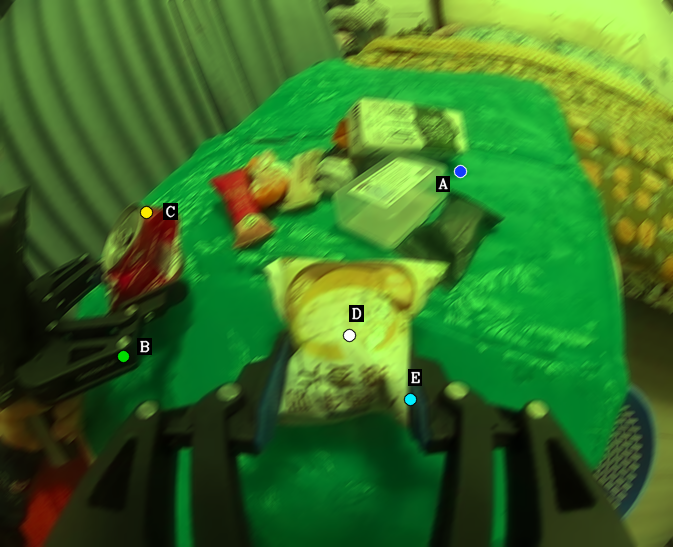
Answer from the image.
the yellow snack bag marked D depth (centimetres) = 8.9
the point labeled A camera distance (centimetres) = 25.6
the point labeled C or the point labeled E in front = point labeled E
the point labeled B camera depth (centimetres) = 11.2
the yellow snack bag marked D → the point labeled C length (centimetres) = 16.4
